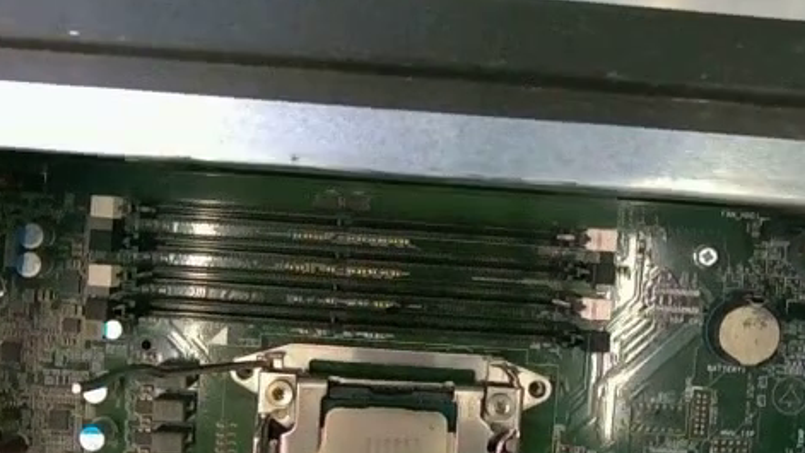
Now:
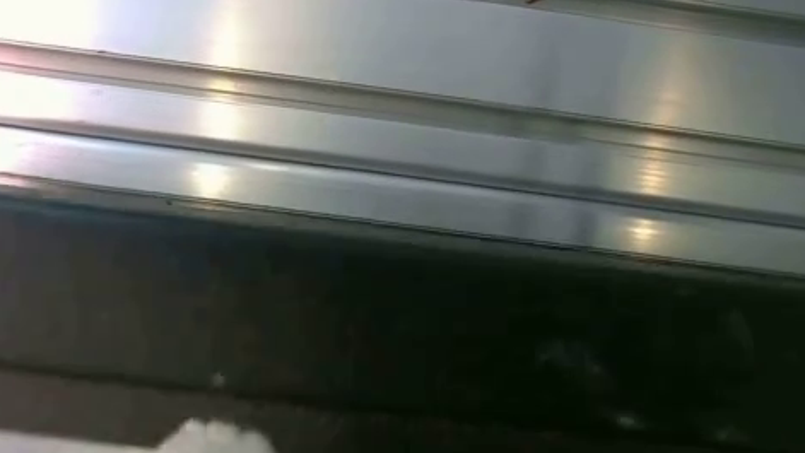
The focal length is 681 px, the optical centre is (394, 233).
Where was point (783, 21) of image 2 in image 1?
out of view
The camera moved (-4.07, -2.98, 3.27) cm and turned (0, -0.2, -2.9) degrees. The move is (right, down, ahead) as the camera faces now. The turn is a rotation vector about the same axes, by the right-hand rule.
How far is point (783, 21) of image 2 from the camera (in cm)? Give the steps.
In image 1: out of view, so can't triangulate
Depth ≈ 21.0 cm
